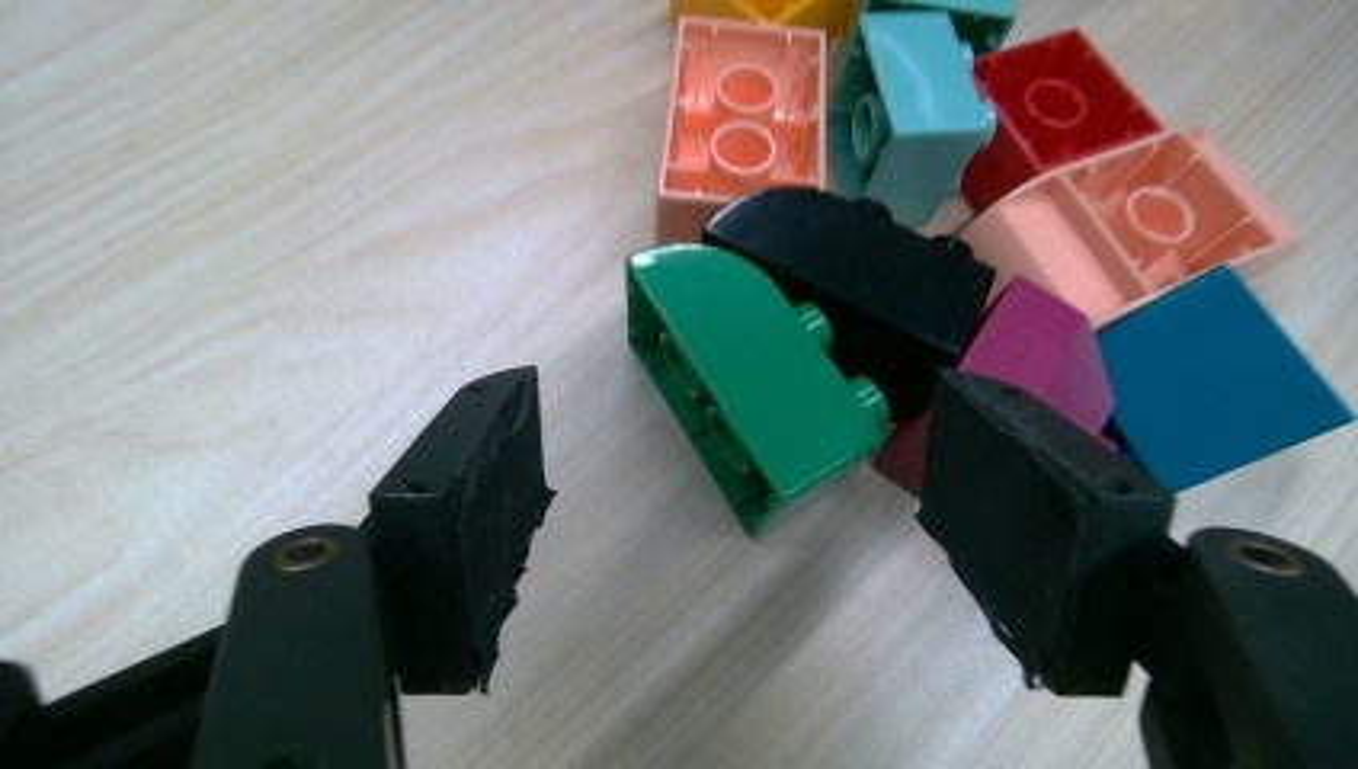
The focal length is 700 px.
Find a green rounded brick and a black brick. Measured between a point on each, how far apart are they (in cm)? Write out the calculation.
Green rounded brick: at (744, 376), depth: about 10.9 cm
Black brick: at (859, 267), depth: about 11.8 cm
Difference in the image plane: about 2.8 cm
Depth difference = 11.8 - 10.9 = 0.9 cm
Distance = sqrt(difference in the image plane^2 + depth difference^2) = sqrt(2.8^2 + 0.9^2) = 2.9 cm
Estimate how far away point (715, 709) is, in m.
0.12
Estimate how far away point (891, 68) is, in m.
0.14
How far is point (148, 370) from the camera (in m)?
0.14
